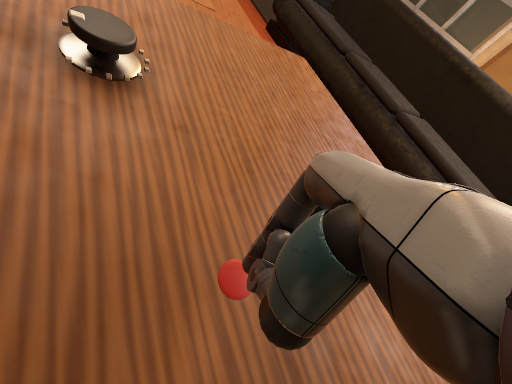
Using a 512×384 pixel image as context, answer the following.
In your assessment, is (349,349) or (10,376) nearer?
(10,376)

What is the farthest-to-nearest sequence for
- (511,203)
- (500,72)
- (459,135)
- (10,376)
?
1. (500,72)
2. (459,135)
3. (511,203)
4. (10,376)

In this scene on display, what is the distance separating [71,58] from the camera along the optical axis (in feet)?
0.861

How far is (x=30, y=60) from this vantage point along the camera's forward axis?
0.249m

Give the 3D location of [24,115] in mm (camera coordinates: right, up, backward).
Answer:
(-214, 71, -215)

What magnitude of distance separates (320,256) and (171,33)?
499 mm

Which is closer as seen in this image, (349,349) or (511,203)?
(349,349)

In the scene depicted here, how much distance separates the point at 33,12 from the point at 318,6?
381.3cm

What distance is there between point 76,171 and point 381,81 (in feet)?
9.488

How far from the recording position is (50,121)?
0.736 ft

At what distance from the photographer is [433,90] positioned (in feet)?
8.328

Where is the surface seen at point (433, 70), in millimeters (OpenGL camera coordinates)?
(1933, 1323, -2527)

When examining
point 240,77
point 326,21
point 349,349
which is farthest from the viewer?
point 326,21

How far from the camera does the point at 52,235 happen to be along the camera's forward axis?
177 millimetres

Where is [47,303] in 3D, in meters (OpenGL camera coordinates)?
(-0.140, -0.075, -0.156)

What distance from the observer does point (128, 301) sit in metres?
0.179

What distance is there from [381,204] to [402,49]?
357.4cm

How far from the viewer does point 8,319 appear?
143 millimetres

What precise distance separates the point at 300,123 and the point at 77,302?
1.512ft

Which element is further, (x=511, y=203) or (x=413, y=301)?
(x=511, y=203)

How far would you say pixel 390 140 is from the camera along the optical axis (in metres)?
2.145

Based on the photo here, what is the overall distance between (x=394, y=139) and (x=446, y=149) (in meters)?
0.546

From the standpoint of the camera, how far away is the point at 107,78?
27.8 centimetres
